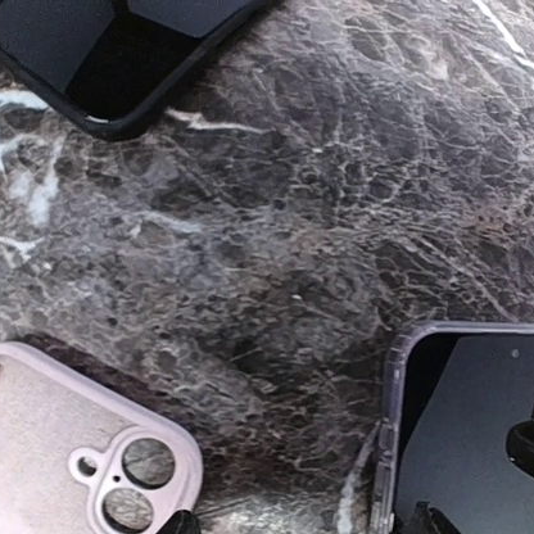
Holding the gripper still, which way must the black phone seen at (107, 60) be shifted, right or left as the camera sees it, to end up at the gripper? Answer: right
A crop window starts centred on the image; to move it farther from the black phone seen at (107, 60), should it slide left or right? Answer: right
